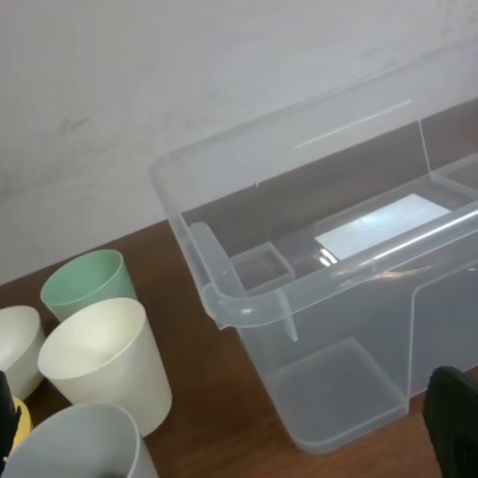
<question>Suppose the picture is rotated 360 degrees. Which side of the gripper would the green cup then be on, left or right?</question>
<answer>left</answer>
<question>Were the green cup moved across to the gripper's other side, would it appear left of the gripper in the image?</question>
<answer>no</answer>
